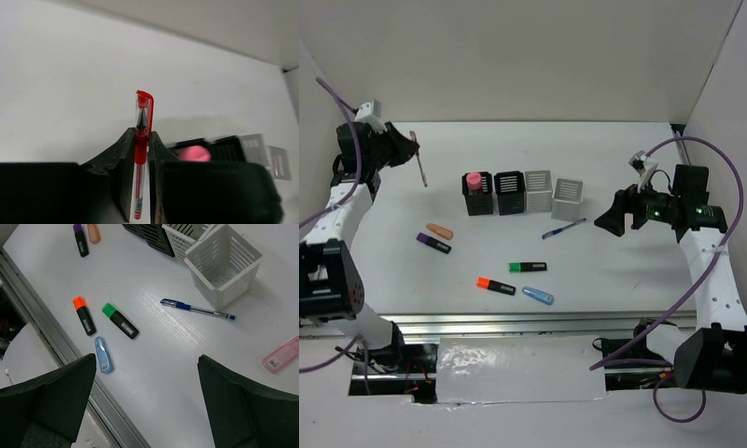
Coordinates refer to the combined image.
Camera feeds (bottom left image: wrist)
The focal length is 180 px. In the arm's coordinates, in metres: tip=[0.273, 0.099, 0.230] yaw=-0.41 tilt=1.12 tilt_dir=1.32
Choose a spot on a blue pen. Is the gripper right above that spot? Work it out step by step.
Blue pen: at (196, 309)
Where the gripper would land: (187, 368)
Gap right in the picture ≈ 0.021 m
Gap up in the picture ≈ 0.113 m
Picture right, in the arm's axes = (cos(yaw), sin(yaw)) = (cos(-0.41), sin(-0.41)) = (0.917, -0.399)
Picture up, in the arm's axes = (-sin(yaw), cos(yaw)) = (0.399, 0.917)
Move = gap right × picture right + gap up × picture up = 0.021 × (0.917, -0.399) + 0.113 × (0.399, 0.917) = (0.064, 0.095) m
Goal = tip + move = (0.273, 0.099) + (0.064, 0.095) = (0.337, 0.194) m
Distance to move = √(0.064² + 0.095²) = 0.115 m
Lined up (within 0.02 m)? 0.115 ≥ 0.02, so no
